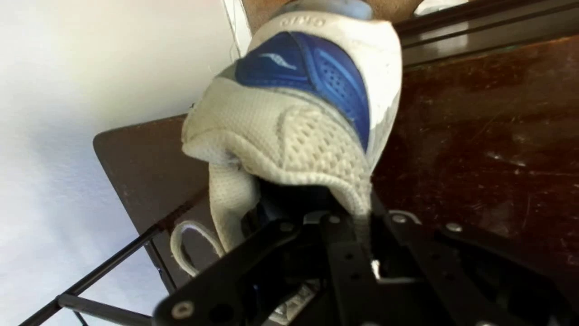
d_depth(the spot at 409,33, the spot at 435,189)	562 mm
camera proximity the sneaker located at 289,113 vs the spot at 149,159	The sneaker located at 289,113
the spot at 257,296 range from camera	101 mm
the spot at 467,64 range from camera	226 mm
